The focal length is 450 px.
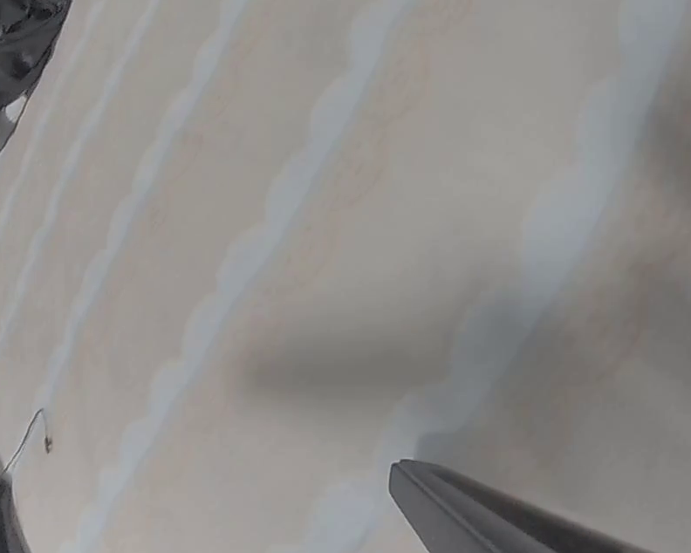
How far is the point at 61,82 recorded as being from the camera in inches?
10.06

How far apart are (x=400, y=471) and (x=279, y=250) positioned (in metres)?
0.075

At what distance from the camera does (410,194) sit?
0.127m

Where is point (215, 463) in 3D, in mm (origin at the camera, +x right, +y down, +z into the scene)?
(-39, 62, 139)

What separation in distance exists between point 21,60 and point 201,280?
27.9 centimetres

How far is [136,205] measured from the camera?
0.185 m

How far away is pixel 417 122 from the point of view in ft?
0.424

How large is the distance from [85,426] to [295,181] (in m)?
0.143

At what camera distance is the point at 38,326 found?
0.211m

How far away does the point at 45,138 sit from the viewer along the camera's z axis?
0.824 ft

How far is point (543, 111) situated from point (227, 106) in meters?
0.113

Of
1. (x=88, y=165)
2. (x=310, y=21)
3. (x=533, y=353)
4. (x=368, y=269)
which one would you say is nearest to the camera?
(x=533, y=353)

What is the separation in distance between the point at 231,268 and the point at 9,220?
0.739 feet

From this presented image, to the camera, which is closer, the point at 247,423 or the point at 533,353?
the point at 533,353

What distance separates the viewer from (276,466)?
0.424 feet

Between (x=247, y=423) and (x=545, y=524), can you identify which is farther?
(x=247, y=423)

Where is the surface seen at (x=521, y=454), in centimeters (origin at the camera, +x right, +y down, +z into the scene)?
(4.1, 3.8, 10.1)

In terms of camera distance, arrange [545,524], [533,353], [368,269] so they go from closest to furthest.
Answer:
[545,524] < [533,353] < [368,269]

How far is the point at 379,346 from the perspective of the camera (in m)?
0.123

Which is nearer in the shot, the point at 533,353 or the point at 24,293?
the point at 533,353

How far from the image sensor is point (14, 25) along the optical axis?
253mm

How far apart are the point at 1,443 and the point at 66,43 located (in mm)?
291

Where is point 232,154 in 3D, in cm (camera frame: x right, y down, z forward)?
(-4.0, -4.5, 16.2)
